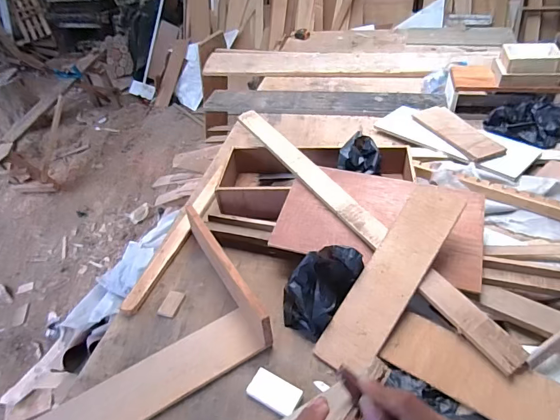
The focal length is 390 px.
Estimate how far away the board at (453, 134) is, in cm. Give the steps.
Edges: (423, 109), (495, 157)
Real size ≈ 29.1 cm
Size in the image = √((495 − 423)² + (157 − 109)²) = 87 px
Distance = focal length × real size / size in the image = 390 × 29.1 / 87 = 130.4 cm
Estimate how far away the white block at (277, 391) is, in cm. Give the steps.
Edges: (252, 378), (297, 406)
Real size ≈ 10.4 cm
Size in the image = √((297 − 252)² + (406 − 378)²) = 53 px
Distance = focal length × real size / size in the image = 390 × 10.4 / 53 = 76.5 cm
